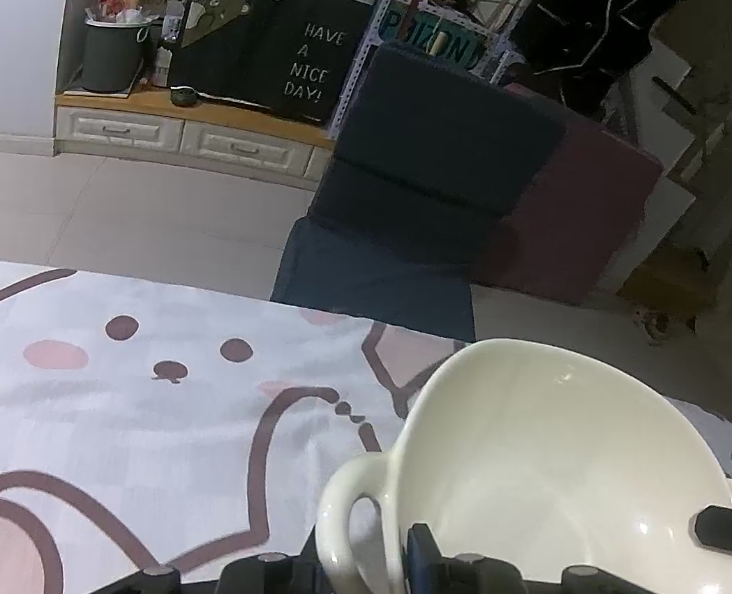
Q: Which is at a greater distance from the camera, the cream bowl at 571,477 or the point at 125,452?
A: I'd go with the point at 125,452.
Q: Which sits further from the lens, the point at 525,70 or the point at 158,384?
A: The point at 525,70 is more distant.
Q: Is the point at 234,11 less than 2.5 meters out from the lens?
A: yes
